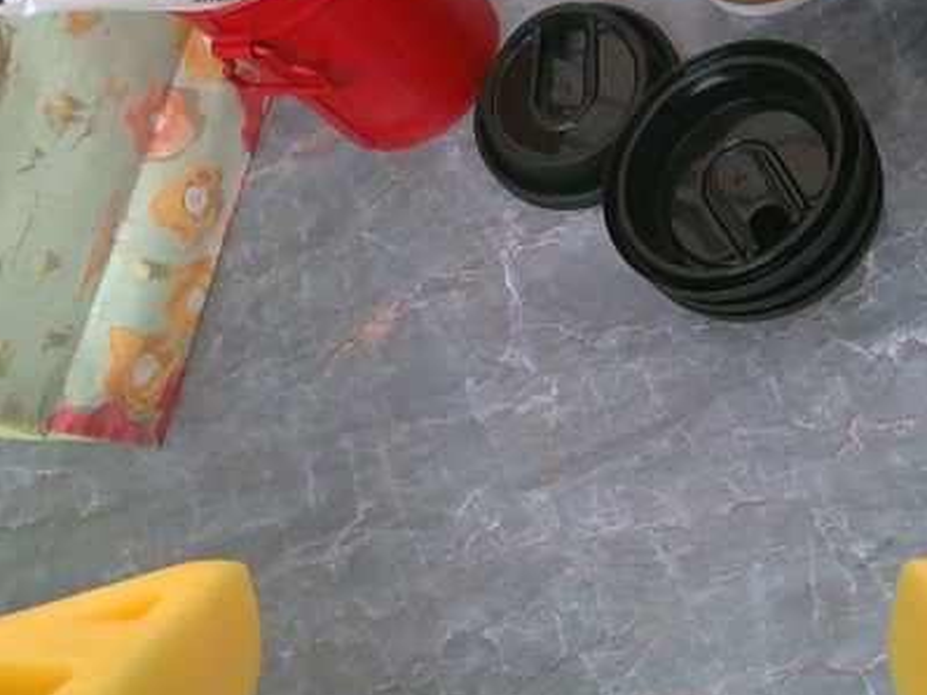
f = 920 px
Picture this frame reflected across its vertical center line. On which side of the red cup, right or left, does the black lid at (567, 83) land? Answer: Left
Nudge the black lid a little rightward in the picture: are the red cup and the black lid then closer together or further apart? Answer: Further apart
